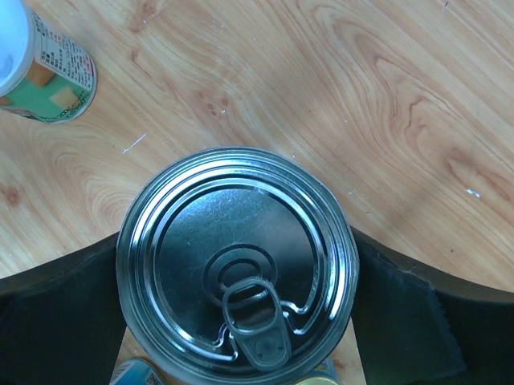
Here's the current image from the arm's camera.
(1) how far in front of the tool tip is the green-labelled can at <46, 71>, along the approach
Solution: About 9.0 cm.
(2) What's the lateral misalignment of the green-labelled can at <46, 71> relative to the jaws?
Solution: 11.6 cm left.
(3) Is the lid at <238, 264> less than 7.7 cm from where the fingers end? True or false?
Solution: True.
